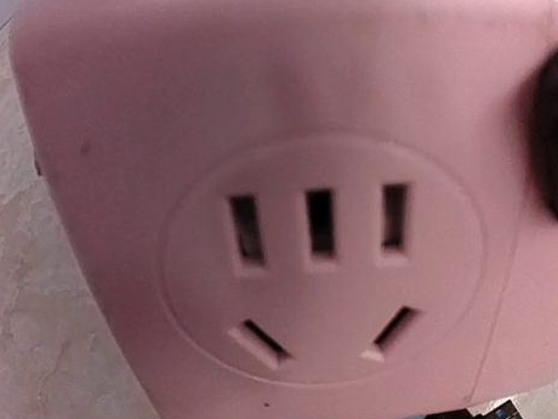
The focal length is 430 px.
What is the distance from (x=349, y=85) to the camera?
31 millimetres

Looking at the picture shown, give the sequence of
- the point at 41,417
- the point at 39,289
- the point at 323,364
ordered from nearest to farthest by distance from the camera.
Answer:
the point at 323,364, the point at 41,417, the point at 39,289

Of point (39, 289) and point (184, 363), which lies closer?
point (184, 363)

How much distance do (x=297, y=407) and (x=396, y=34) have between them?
46 mm

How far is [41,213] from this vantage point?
313 millimetres

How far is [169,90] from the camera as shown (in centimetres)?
3.3

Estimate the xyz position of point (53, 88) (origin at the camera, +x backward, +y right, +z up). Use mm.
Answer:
(-33, -20, 10)

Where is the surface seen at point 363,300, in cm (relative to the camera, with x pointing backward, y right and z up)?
(-4.2, 0.8, -0.9)

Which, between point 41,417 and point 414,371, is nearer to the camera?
point 414,371

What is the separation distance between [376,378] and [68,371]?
0.287 metres

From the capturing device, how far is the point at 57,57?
0.031 metres

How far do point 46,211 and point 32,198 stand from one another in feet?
0.072

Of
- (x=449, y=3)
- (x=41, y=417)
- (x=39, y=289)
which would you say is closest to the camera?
(x=449, y=3)

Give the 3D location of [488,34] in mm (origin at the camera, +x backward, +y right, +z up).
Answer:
(-28, 16, 13)

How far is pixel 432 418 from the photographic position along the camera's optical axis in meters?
0.079

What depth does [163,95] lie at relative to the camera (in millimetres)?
33

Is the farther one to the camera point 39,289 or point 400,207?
point 39,289

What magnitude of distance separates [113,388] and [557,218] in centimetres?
29.1

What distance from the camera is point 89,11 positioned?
0.098 ft

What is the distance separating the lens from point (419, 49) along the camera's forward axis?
0.096 feet

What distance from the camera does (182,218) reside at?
0.127 feet

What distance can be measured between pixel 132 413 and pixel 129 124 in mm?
276
